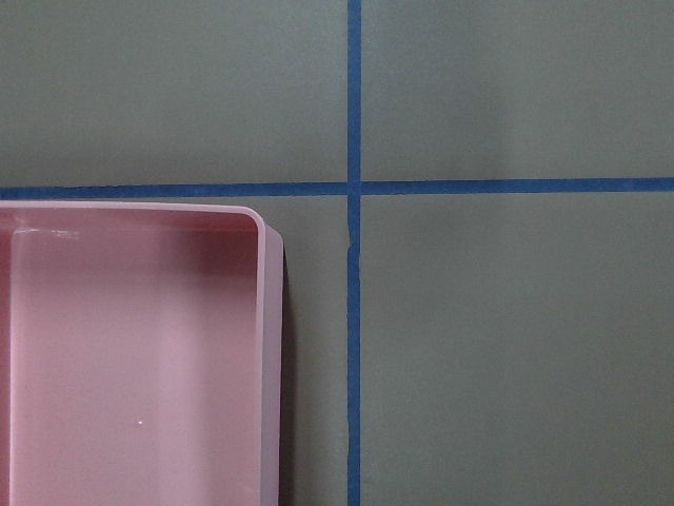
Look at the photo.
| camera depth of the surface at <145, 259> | 39 cm. |
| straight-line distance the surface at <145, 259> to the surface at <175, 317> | 5 cm. |
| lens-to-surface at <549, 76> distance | 37 cm. |
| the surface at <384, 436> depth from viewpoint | 38 cm. |
